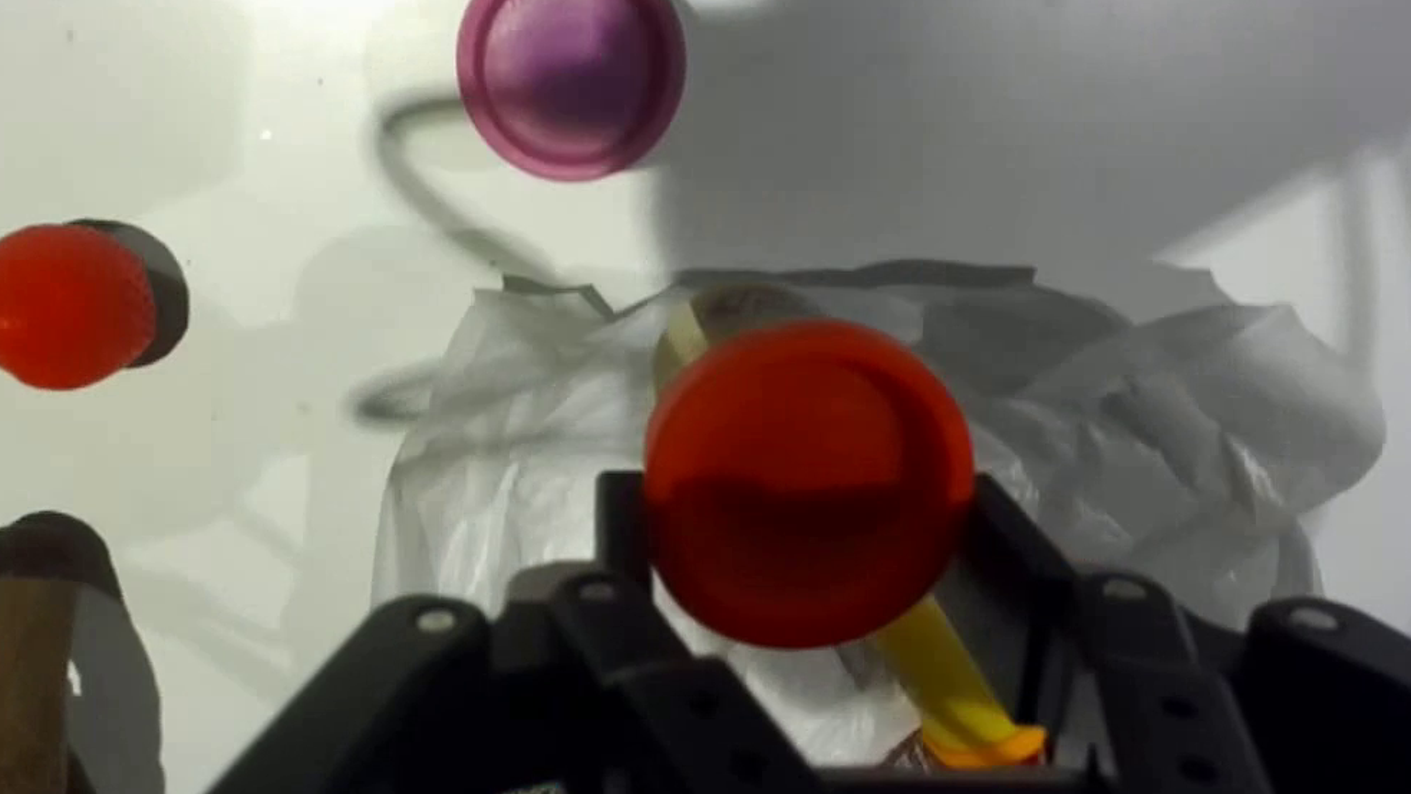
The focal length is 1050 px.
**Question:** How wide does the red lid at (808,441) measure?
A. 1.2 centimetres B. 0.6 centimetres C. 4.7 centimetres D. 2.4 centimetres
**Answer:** C

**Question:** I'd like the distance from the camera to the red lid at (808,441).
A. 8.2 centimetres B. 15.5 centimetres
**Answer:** B

